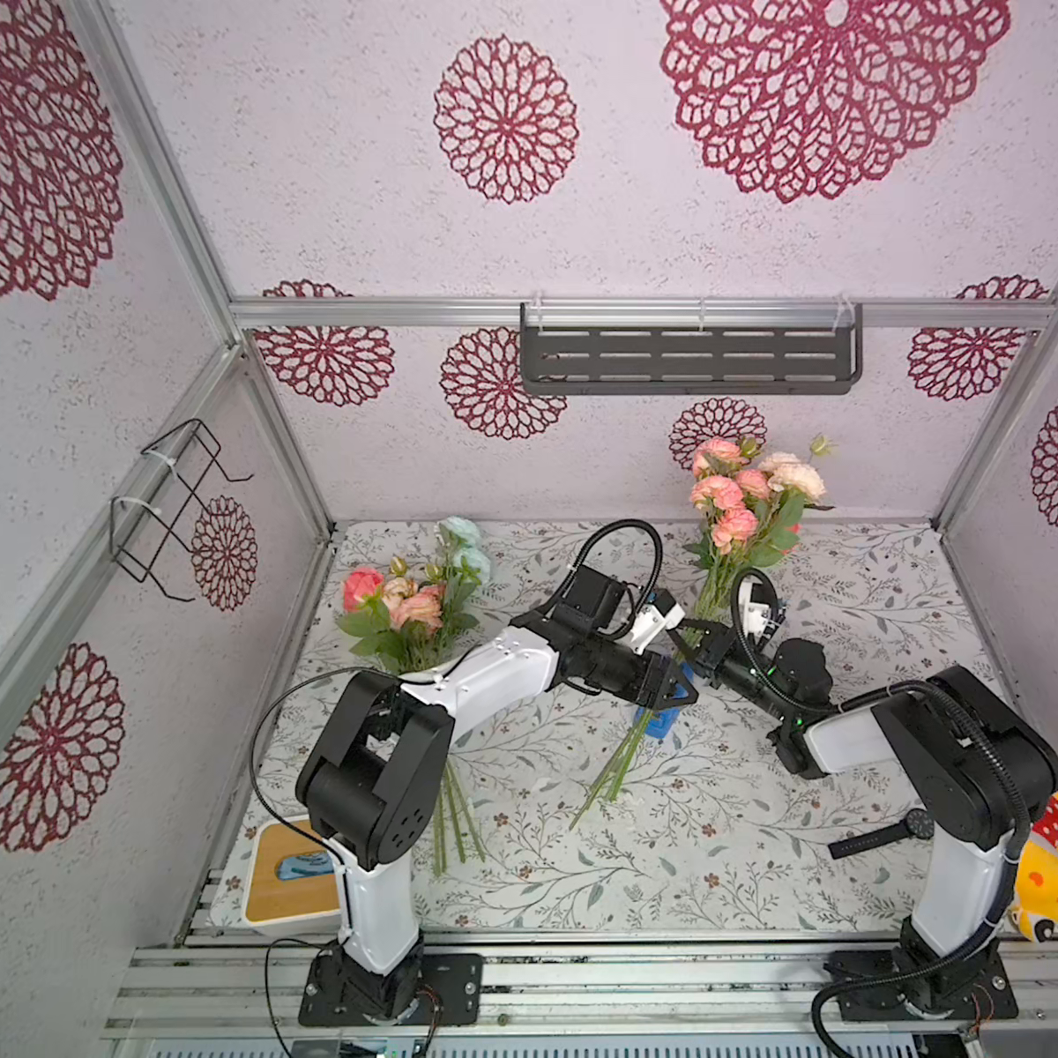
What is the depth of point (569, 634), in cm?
69.7
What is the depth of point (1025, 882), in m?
0.766
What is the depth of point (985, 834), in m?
0.505
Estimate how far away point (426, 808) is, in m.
0.528
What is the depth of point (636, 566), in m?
1.177
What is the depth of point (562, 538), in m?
1.225
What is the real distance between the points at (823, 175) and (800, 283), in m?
0.139
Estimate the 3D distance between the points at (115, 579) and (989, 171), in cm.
114.2
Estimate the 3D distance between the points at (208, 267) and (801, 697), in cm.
94.5
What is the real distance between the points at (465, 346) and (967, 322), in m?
0.755
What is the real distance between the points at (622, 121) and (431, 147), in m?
0.233
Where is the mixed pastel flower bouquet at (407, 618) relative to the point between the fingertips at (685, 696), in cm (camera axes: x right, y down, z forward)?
-41.0, -9.6, 14.4
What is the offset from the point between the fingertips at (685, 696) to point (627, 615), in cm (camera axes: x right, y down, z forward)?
-7.8, -10.9, -4.9
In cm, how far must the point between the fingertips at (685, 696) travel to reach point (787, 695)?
15.6
